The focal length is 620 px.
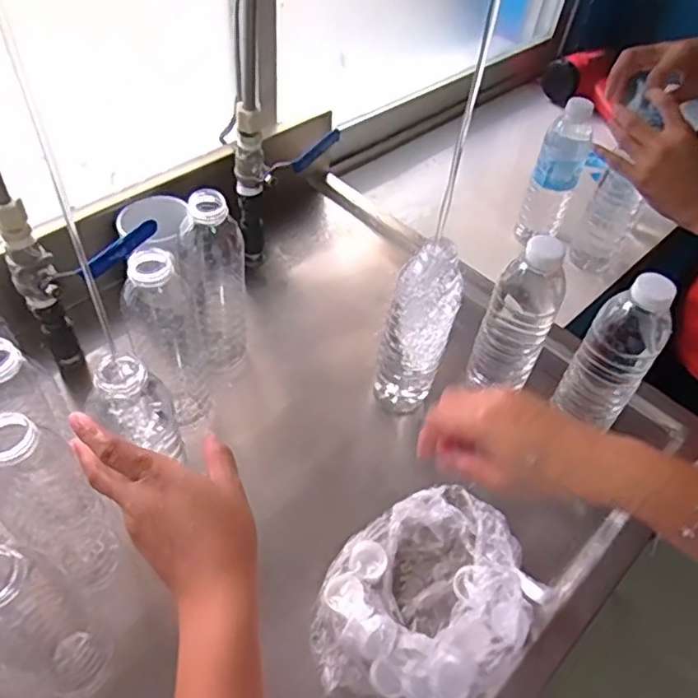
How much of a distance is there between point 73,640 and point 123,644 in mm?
38

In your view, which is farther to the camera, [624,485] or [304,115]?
[304,115]

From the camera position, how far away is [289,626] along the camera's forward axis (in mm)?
529

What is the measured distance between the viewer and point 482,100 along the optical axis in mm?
1144

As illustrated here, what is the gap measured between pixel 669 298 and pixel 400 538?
1.003 ft

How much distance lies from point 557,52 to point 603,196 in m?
0.592

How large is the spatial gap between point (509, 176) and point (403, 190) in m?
0.334

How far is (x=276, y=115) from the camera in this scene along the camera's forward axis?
815 mm

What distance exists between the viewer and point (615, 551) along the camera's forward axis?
0.547 metres

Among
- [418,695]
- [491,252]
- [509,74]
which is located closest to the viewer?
[418,695]

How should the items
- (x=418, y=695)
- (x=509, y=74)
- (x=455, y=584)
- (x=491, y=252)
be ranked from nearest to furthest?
(x=418, y=695) → (x=455, y=584) → (x=491, y=252) → (x=509, y=74)

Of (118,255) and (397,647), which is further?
(118,255)

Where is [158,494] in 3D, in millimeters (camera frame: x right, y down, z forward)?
(-119, 91, 384)

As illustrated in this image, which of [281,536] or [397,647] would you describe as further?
[281,536]

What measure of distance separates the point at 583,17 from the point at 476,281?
804mm

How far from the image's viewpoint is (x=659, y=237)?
0.909 m

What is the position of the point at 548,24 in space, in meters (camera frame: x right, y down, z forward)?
(0.385, -0.626, 1.187)

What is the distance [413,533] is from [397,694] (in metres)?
0.136

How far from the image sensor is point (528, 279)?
538mm

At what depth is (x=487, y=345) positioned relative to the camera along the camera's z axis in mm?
608

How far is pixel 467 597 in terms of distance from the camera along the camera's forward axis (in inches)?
20.39

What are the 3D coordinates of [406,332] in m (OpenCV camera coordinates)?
(0.052, -0.015, 0.559)

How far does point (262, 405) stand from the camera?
0.714m
